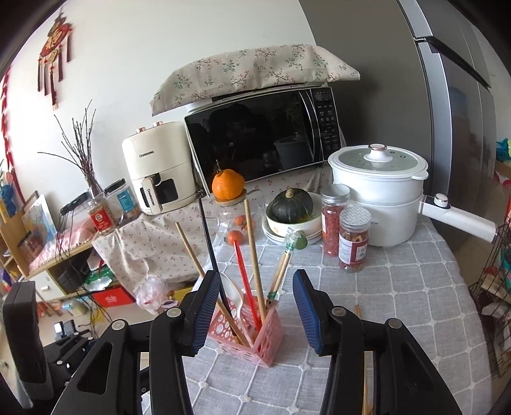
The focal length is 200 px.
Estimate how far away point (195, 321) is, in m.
0.07
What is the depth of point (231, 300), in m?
0.25
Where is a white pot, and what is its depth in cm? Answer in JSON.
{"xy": [384, 177], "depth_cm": 27.9}
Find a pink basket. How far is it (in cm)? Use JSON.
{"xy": [268, 340], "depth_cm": 22.5}
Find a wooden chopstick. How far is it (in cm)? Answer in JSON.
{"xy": [261, 307], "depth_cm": 21.9}
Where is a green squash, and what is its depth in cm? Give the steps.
Position in the image: (291, 206)
Edges: (290, 188), (290, 223)
Size in pixels = 223 − 188 = 35 px
True size ≈ 8.1 cm
Distance = focal length × true size ÷ size in pixels = 200 × 8.1 ÷ 35 = 46.3 cm
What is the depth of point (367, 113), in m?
0.55
